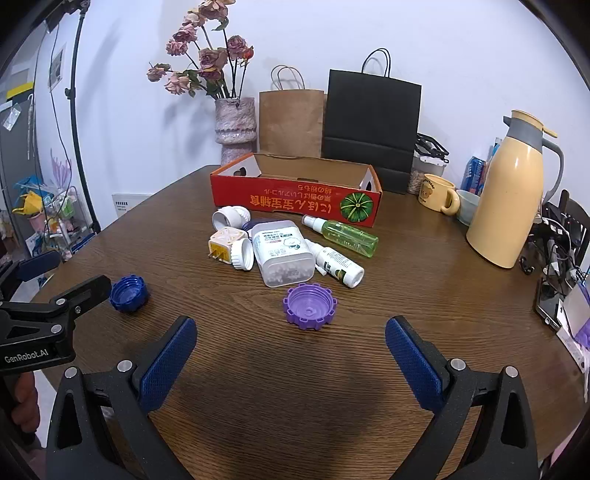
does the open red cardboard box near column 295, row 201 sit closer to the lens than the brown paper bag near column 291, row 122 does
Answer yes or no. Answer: Yes.
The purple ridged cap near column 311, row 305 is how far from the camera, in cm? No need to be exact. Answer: Approximately 23 centimetres.
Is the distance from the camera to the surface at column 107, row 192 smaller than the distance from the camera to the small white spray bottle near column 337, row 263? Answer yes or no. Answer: No.
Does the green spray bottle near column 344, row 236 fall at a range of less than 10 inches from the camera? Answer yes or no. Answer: No.
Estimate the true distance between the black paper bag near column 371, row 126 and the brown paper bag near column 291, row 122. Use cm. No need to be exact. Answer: Approximately 23 centimetres.
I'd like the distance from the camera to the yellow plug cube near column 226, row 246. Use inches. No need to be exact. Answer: Approximately 11 inches.
